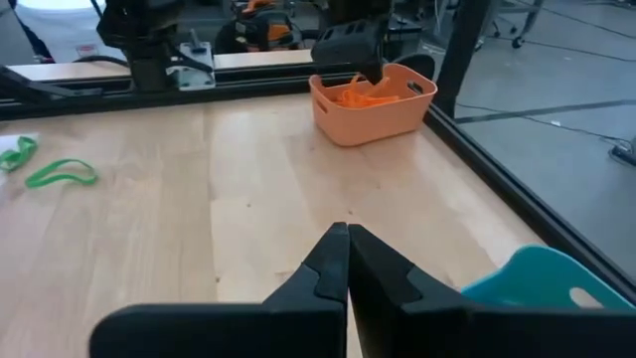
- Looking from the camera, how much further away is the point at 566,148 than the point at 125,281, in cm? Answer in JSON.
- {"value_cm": 178.6}
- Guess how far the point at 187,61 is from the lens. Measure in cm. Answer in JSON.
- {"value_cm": 46.5}
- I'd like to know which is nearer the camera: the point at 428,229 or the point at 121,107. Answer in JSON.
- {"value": "point at 428,229"}
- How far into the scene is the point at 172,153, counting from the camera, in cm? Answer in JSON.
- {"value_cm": 37.7}
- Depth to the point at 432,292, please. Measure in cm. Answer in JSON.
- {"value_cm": 6.2}
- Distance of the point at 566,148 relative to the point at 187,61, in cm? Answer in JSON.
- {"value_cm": 236.5}
